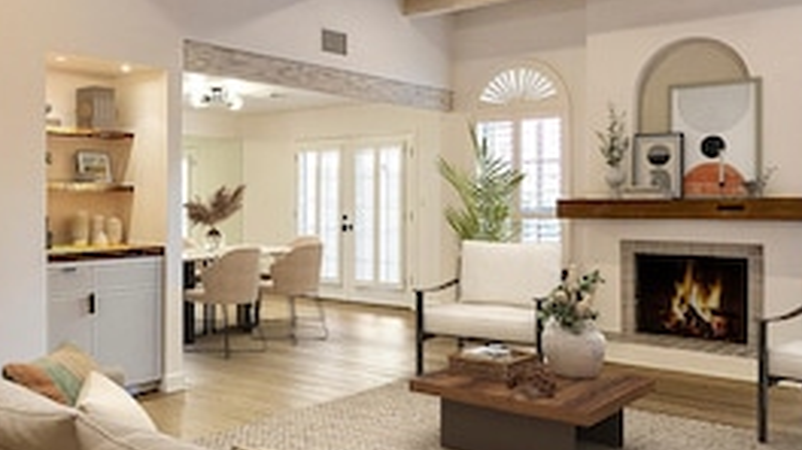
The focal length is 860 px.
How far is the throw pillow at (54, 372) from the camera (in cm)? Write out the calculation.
Opposite edges: (3, 366), (78, 399)
Actual size ≈ 24.7 cm
Size in the image = √((78 − 3)² + (399 − 366)²) = 82 px
Distance = focal length × actual size ÷ size in the image = 860 × 24.7 ÷ 82 = 259.0 cm
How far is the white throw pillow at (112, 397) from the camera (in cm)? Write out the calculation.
Opposite edges: (78, 396), (158, 429)
Actual size ≈ 24.0 cm
Size in the image = √((158 − 78)² + (429 − 396)²) = 87 px
Distance = focal length × actual size ÷ size in the image = 860 × 24.0 ÷ 87 = 237.2 cm
